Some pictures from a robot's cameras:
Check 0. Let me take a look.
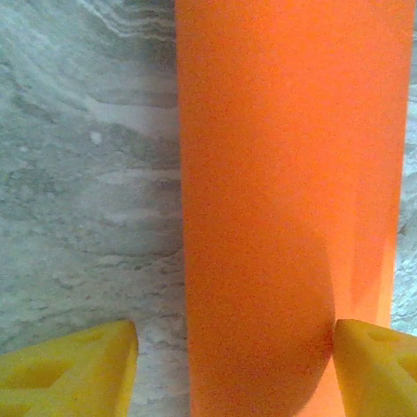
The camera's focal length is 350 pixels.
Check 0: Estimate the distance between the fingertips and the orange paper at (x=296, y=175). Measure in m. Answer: about 0.047m
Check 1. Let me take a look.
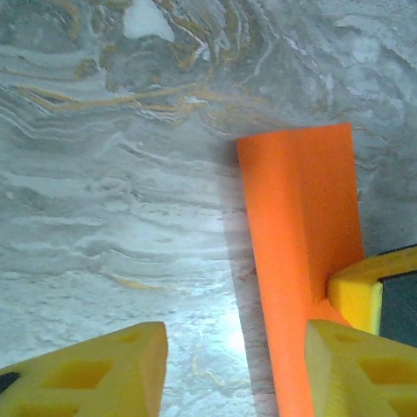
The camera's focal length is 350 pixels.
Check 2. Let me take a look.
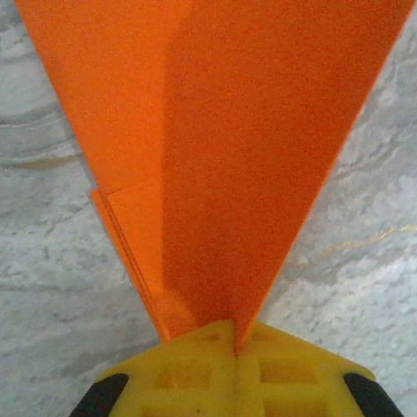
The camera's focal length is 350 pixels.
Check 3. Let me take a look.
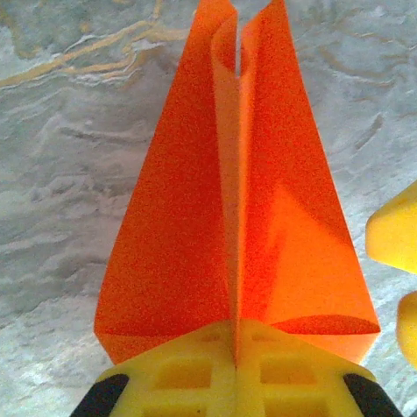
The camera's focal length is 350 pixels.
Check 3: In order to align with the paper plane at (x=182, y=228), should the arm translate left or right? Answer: left
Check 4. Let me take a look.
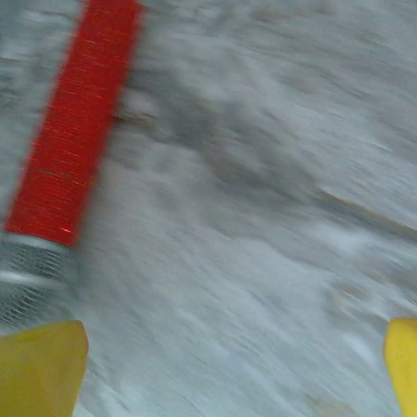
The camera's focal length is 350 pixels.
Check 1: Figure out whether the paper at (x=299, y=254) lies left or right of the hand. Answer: right
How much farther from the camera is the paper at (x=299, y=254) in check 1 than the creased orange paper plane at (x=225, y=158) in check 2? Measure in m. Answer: 0.099m
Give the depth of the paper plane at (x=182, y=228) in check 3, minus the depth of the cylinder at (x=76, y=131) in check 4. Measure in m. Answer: -0.108m
